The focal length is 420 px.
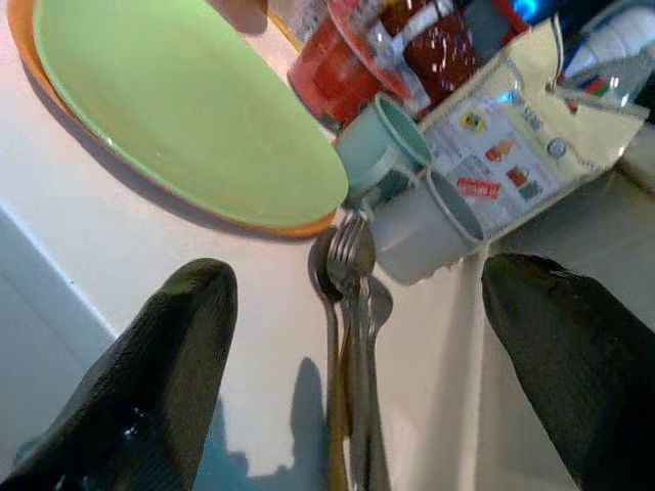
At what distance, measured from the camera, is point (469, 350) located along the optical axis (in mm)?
348

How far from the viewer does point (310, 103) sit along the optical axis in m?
0.441

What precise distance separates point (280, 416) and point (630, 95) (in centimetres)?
48.0

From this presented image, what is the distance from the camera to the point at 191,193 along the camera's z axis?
21.5 centimetres

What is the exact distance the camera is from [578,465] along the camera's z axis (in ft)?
0.236

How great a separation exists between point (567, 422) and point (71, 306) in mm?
174

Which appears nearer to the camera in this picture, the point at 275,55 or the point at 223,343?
the point at 223,343

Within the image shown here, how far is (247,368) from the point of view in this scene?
20.6 centimetres

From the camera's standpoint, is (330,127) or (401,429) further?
(330,127)

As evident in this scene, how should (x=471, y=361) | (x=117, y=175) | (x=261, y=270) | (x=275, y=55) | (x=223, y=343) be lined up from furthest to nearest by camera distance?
(x=275, y=55) → (x=471, y=361) → (x=261, y=270) → (x=117, y=175) → (x=223, y=343)

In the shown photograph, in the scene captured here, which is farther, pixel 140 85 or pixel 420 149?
pixel 420 149

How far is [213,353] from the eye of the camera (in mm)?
84

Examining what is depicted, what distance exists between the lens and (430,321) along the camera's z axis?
14.80 inches

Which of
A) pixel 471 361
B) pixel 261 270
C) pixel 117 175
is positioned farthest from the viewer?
pixel 471 361

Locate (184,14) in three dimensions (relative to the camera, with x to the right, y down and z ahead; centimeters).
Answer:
(-11.3, -18.0, 32.8)

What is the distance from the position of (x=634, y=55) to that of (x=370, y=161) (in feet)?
1.092

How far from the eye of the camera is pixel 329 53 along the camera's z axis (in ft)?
1.367

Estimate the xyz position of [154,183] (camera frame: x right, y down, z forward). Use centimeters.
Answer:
(-9.5, -3.2, 22.8)

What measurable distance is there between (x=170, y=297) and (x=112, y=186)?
158mm

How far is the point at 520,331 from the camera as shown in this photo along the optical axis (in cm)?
8.8

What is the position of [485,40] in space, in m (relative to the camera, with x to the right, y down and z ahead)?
(0.200, -0.253, 0.519)

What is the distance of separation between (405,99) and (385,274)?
210mm

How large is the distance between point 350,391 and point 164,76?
237 millimetres
